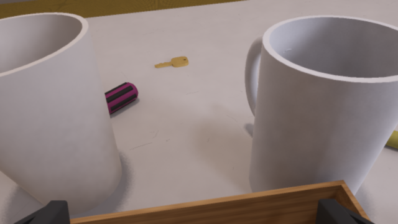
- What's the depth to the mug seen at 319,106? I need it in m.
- 0.098 m.
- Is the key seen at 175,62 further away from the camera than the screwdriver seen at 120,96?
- Yep.
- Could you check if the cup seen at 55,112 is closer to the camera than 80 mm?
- Nope.
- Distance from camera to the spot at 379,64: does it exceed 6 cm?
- Yep.
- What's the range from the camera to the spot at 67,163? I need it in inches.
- 5.4 in.
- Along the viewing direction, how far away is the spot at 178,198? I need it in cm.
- 17.4 cm.
